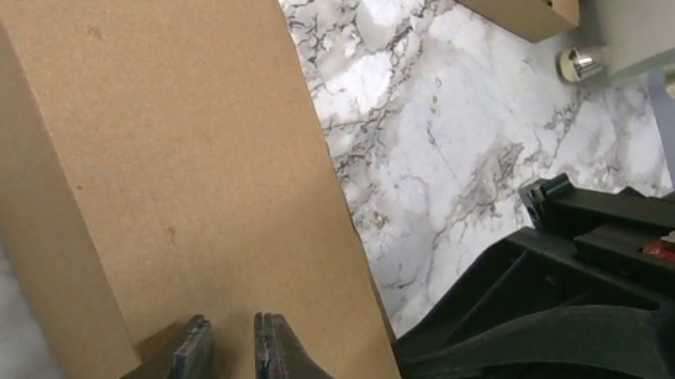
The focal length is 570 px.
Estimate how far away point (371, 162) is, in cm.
28.5
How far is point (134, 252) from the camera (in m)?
0.141
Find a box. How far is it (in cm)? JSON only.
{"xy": [110, 51], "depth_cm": 14.0}
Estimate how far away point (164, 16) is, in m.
0.151
